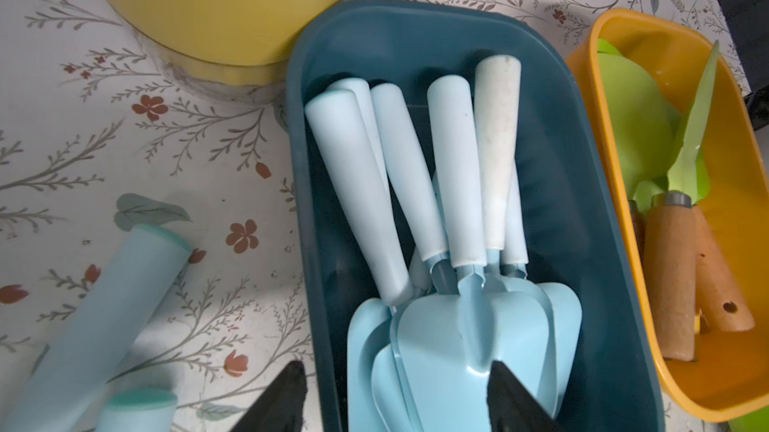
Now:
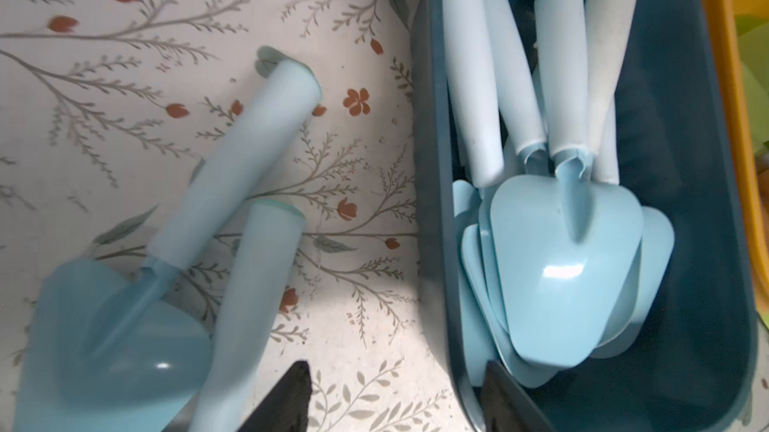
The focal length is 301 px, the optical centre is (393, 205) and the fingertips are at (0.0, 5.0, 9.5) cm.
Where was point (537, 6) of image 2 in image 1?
[430, 102]
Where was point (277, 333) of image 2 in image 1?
out of view
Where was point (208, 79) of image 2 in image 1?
[53, 247]
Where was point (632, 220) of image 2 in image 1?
[536, 328]
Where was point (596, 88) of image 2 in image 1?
[491, 188]
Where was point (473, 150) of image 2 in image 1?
[376, 267]
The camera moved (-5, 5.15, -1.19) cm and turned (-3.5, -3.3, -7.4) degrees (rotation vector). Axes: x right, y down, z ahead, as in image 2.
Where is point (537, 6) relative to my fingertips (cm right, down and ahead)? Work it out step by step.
Same point in image 1: (430, 102)
Lens distortion: small
Corrected for the turn = (430, 102) rotated by (3.5, 3.3, 7.4) degrees = (463, 87)
Disparity in y = 87 - 6 = 81 px
Pixels from centre = 87 - 205 = -118 px
Depth = (focal length * move down - pixels from centre * move ahead) / disparity = (301 * 5.15 - (-118) * (-1.19)) / 81 = (1550.15 - 140.42) / 81 = 1409.73 / 81 = 17.4 cm
Right of the camera: about 8.4 cm
Down from the camera: about -10.9 cm
From the fingertips = (right, down, depth) - fingertips = (8.4, -10.9, 17.4) - (0.0, 5.0, 9.5) = (8.4, -15.9, 7.9) cm
Between the fingers? no
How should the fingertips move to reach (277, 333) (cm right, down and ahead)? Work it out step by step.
Same point in image 1: out of view, so can't triangulate
Estimated depth: about 15.0 cm
Right of the camera: about -5.8 cm
Down from the camera: about 6.0 cm
From the fingertips = (right, down, depth) - fingertips = (-5.8, 6.0, 15.0) - (0.0, 5.0, 9.5) = (-5.8, 1.0, 5.5) cm
Between the fingers? no
